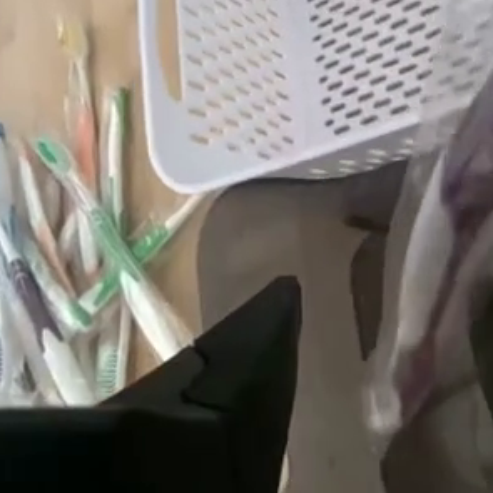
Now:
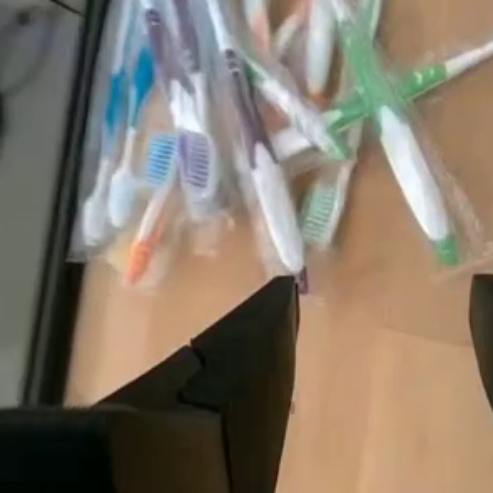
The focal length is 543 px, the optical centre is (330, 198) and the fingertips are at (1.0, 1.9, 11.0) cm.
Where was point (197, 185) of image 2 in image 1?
out of view
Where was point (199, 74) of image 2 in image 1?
out of view
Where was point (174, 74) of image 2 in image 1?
out of view
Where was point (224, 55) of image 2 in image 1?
[12, 265]
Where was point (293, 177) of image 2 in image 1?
[86, 344]
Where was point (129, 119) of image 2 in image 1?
out of view
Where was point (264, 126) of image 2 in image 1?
[49, 312]
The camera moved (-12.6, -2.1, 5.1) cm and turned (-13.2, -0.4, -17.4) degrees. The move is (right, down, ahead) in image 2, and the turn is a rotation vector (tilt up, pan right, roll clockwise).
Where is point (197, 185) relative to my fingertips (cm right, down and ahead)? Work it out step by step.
In image 1: out of view, so can't triangulate
Estimated depth ≈ 25.9 cm
Right of the camera = (x − centre x) × depth ÷ focal length = (197 − 330) × 25.9 ÷ 543 = -6.3 cm
Down from the camera = (y − centre y) × depth ÷ focal length = (185 − 198) × 25.9 ÷ 543 = -0.6 cm
Offset = (right, down, depth) − fingertips = (-6.3, -0.6, 25.9) − (1.0, 1.9, 11.0) = (-7.3, -2.5, 14.9) cm
If I closed now, would that point be between the fingertips? no
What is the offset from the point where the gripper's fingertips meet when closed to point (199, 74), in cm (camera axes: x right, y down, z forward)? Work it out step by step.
In image 1: out of view, so can't triangulate
Estimated depth ≈ 26.3 cm
Right of the camera = (x − centre x) × depth ÷ focal length = (199 − 330) × 26.3 ÷ 543 = -6.3 cm
Down from the camera = (y − centre y) × depth ÷ focal length = (74 − 198) × 26.3 ÷ 543 = -6.0 cm
Offset = (right, down, depth) − fingertips = (-6.3, -6.0, 26.3) − (1.0, 1.9, 11.0) = (-7.3, -7.9, 15.3) cm
If I closed now, would that point be between the fingertips? no
